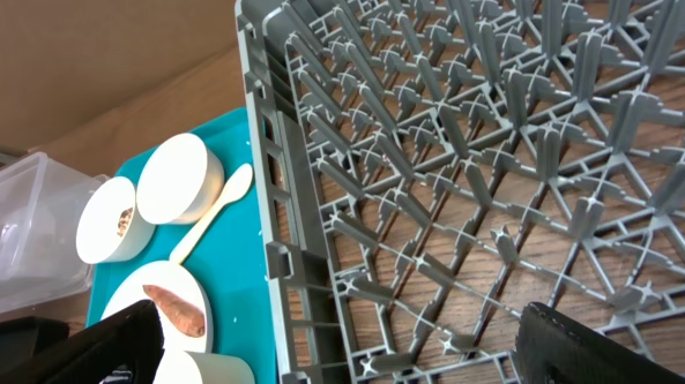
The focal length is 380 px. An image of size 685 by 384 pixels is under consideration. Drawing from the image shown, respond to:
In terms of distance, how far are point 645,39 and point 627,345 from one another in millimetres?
236

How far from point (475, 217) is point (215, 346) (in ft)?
0.987

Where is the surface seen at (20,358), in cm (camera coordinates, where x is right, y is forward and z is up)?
(-46.0, 53.0, -23.7)

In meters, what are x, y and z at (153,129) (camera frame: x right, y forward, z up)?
(-0.310, 0.606, 0.102)

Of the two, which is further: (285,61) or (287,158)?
(285,61)

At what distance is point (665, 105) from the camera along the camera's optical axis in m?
0.288

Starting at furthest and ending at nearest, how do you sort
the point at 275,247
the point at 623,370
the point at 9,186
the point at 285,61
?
1. the point at 9,186
2. the point at 285,61
3. the point at 275,247
4. the point at 623,370

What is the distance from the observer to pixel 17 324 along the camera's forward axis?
1.775ft

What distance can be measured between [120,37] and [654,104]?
653 mm

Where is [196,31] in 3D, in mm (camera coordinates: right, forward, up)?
(-220, 555, 242)

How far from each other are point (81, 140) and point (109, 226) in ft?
0.964

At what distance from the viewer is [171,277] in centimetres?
44.6

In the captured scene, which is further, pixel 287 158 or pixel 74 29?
pixel 74 29

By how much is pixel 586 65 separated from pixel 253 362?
1.276 feet

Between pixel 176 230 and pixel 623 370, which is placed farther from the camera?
pixel 176 230

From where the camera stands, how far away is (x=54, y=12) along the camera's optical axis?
1.653 ft

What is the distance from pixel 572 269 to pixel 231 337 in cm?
32.7

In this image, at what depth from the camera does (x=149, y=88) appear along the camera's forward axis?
65.6 centimetres

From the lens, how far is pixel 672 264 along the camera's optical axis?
9.47 inches

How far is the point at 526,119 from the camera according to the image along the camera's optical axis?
313 mm

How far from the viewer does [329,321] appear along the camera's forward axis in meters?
0.331

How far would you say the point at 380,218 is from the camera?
13.43 inches

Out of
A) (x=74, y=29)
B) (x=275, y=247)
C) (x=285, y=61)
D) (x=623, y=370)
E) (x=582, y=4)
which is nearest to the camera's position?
(x=623, y=370)
